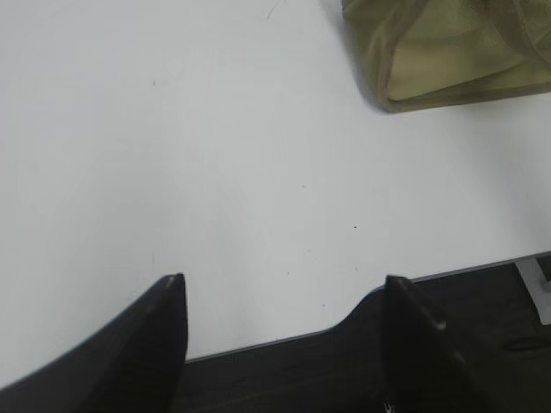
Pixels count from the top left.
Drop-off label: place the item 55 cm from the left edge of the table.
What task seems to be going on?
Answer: The gripper may be about to handle the olive-tan item, but the photo doesn't make the task clear.
am i right that the point at (493, 28) is further from camera than the point at (298, 56)
(yes/no)
Answer: no
Give the depth of the point at (417, 61) relative to the camera.
Answer: 374 millimeters
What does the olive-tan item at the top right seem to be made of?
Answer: It seems to be made of fabric.
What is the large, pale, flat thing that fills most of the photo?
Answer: It looks like a white tabletop.
distance from camera to the spot at (444, 63)?
Answer: 377 millimeters
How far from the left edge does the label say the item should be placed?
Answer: The label says 55 cm from the left edge.
Find the distance between the point at (166, 331) and the camera.
Answer: 102 millimeters
